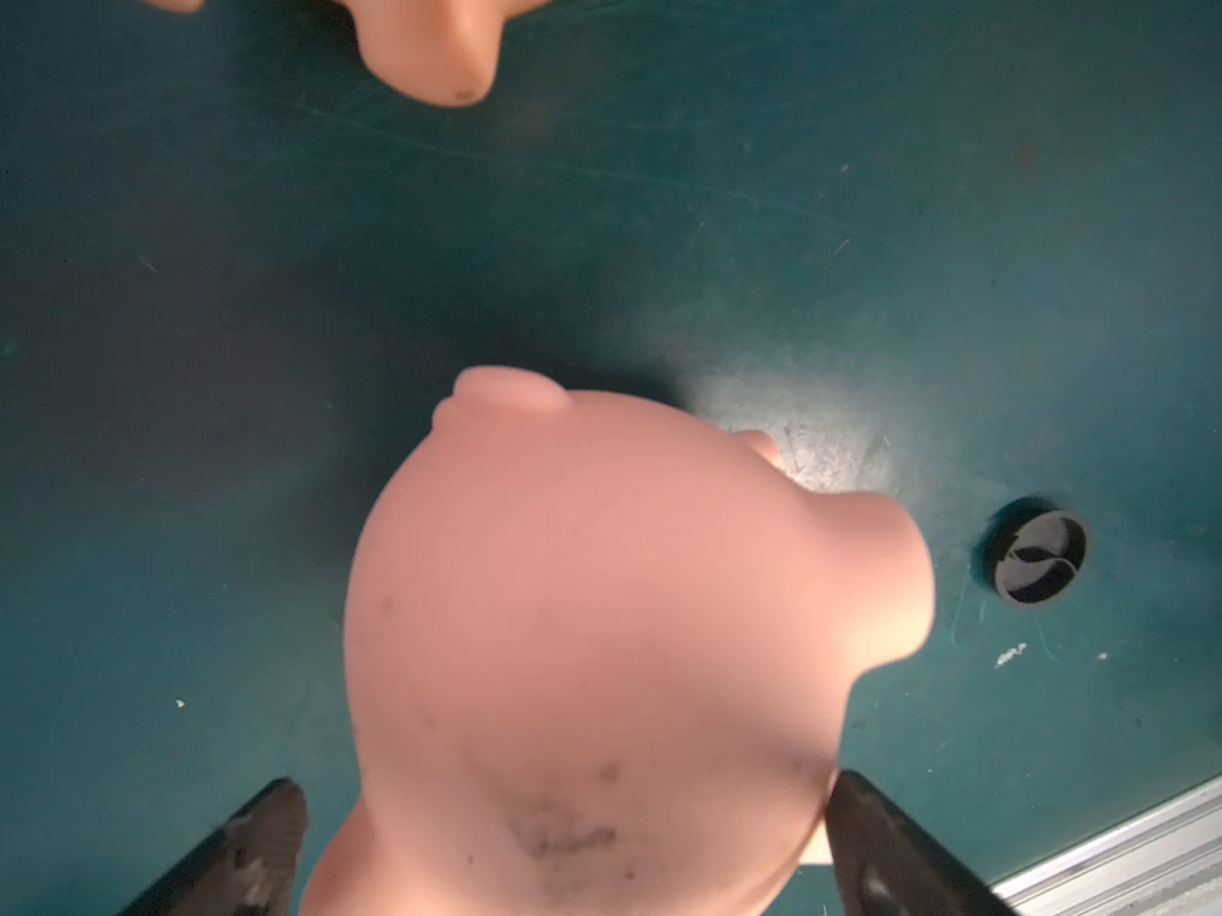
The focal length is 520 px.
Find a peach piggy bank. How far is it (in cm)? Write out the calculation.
Pixel: (618, 623)
Edges: (344, 633), (845, 705)
Size in the image = √((845 − 344)² + (705 − 633)²) = 506 px
Physical size ≈ 8.7 cm
Depth = focal length × physical size / size in the image = 520 × 8.7 / 506 = 8.9 cm
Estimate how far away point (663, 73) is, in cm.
13.0
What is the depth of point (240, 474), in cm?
15.0
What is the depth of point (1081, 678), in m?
0.215
